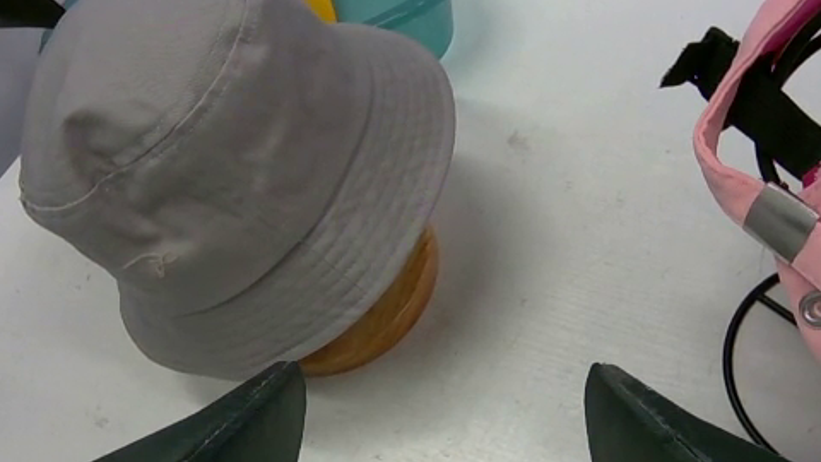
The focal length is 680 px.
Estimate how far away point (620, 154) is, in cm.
46.9
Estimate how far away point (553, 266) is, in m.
0.438
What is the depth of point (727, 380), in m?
0.371
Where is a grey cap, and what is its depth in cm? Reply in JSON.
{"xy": [236, 151], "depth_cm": 28.9}
